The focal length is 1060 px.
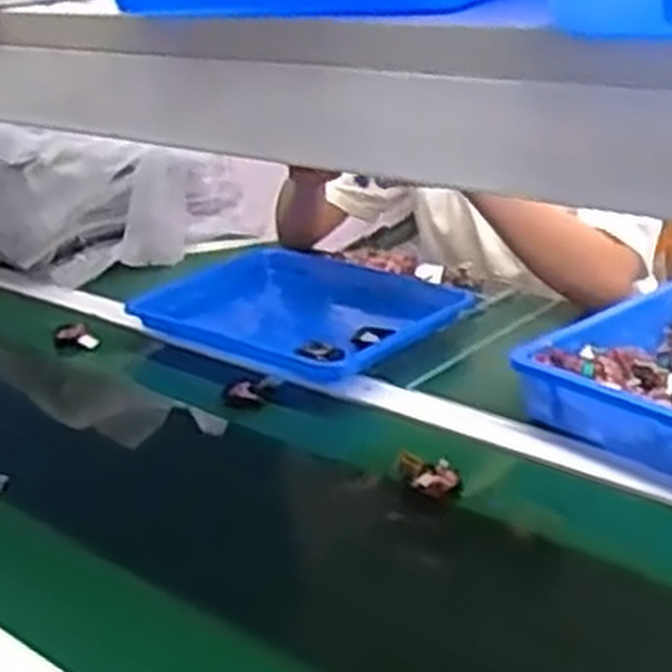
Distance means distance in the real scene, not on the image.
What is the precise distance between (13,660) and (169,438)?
101.5 centimetres

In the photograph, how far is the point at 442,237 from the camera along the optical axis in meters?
1.324

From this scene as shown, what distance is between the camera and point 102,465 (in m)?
1.558

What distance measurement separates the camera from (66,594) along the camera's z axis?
3.139 ft

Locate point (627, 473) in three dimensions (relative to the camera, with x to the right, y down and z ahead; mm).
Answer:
(235, 110, 868)

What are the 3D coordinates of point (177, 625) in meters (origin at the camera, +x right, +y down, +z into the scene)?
(-0.146, 0.265, 1.003)

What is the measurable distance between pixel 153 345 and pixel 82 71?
75.8 centimetres

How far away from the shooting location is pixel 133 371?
1.220 m

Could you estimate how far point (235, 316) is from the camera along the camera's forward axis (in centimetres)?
126.5

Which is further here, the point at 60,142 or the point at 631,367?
the point at 60,142

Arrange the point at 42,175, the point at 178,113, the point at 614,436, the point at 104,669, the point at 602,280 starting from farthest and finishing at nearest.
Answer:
the point at 42,175 > the point at 602,280 > the point at 104,669 > the point at 614,436 > the point at 178,113

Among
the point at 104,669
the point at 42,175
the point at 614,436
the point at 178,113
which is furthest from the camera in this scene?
the point at 42,175

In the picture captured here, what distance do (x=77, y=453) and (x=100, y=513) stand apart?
0.101 m

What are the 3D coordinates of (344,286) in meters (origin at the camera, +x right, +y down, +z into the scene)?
(0.010, -0.060, 1.264)

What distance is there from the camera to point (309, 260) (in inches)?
50.34

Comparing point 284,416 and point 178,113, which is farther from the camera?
point 284,416

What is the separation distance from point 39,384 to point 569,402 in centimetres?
80.1

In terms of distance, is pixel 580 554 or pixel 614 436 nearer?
pixel 614 436

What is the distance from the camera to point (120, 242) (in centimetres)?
133.0

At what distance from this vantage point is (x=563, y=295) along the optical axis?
1.162 metres

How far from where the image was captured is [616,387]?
2.917 ft

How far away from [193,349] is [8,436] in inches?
18.73

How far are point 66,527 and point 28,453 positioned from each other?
4.72 inches
